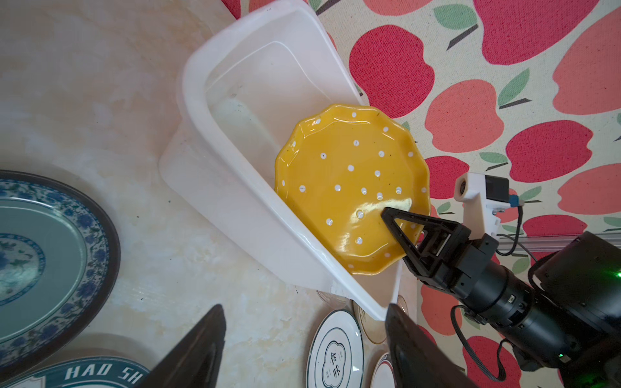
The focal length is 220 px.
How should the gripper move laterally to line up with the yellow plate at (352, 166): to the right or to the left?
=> right
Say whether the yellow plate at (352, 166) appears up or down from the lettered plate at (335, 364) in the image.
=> up
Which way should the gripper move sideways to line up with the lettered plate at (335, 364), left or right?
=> right
